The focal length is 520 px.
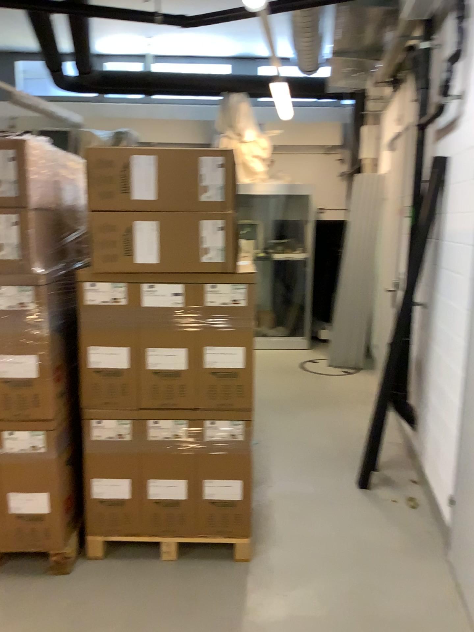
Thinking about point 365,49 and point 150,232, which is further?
point 365,49

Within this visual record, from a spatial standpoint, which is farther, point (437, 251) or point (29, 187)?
point (437, 251)

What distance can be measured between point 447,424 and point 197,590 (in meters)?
1.44

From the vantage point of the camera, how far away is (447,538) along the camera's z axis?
262 centimetres

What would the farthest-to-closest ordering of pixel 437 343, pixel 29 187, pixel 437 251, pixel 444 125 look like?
pixel 437 251 > pixel 437 343 > pixel 444 125 > pixel 29 187

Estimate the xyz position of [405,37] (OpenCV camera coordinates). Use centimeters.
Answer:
(104, -167, 323)

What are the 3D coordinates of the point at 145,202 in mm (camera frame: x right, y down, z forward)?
(-377, -445, 2191)

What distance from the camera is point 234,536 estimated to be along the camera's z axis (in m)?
2.48

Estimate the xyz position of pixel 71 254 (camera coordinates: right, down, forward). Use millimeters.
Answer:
(-728, -243, 2324)

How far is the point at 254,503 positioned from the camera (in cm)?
295

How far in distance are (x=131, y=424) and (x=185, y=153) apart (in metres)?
1.21

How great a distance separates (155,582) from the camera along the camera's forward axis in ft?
7.63

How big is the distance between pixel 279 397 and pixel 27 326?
9.54 feet

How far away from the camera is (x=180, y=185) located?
218 cm

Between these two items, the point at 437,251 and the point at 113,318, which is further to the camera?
the point at 437,251

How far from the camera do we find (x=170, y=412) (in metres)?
2.36

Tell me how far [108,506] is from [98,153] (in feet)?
5.22

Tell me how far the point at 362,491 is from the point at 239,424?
3.80ft

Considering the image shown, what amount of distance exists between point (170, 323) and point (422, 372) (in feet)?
6.00

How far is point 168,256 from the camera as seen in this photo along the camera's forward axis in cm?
223

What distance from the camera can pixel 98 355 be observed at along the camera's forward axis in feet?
7.61

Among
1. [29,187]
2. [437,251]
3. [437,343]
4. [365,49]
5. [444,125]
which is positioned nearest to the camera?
[29,187]

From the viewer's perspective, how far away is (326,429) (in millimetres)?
3975
